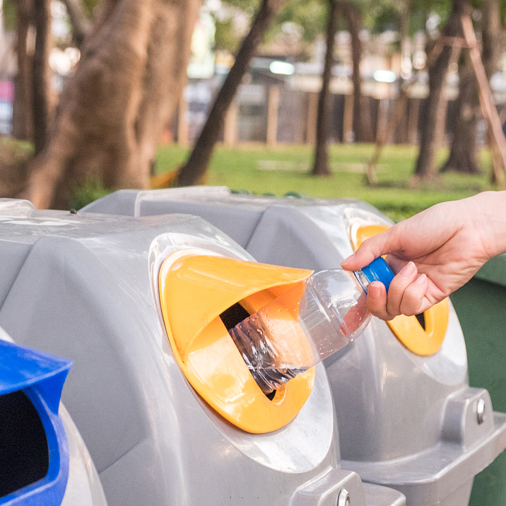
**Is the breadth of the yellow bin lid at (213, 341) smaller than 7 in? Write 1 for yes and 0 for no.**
0

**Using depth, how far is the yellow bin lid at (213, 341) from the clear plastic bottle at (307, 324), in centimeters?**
Around 39.6 cm

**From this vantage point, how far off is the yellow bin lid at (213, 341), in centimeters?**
Around 216.6 cm

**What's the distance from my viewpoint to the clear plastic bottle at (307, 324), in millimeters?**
Around 2529 mm

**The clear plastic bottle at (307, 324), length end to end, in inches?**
Around 9.4 in

